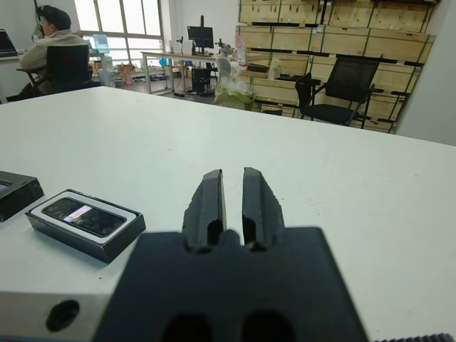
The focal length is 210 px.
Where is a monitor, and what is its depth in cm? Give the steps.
Pixel: (201, 35)
Opposite edges: (189, 37), (212, 37)
Size in the image = 212 - 189 = 23 px
True size: about 36.3 cm
Distance from the camera = focal length * true size / size in the image = 210 * 36.3 / 23 = 331.4 cm
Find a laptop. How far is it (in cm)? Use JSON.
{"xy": [11, 51], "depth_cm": 182.5}
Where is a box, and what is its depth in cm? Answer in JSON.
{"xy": [19, 190], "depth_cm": 23.3}
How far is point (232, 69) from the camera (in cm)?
243.4
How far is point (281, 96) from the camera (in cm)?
239.8
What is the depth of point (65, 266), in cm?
18.2
